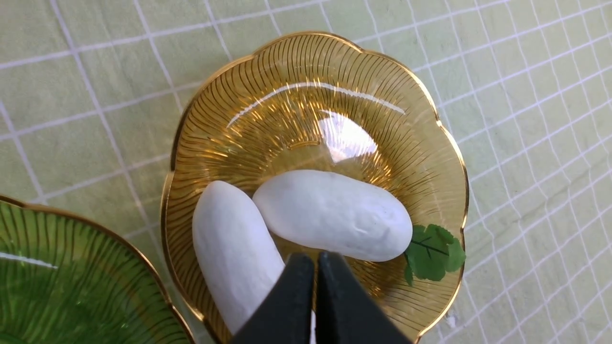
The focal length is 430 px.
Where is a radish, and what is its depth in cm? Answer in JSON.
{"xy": [326, 210], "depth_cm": 28.5}
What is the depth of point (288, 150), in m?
0.332
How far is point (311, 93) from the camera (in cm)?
33.0
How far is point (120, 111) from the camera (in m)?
0.279
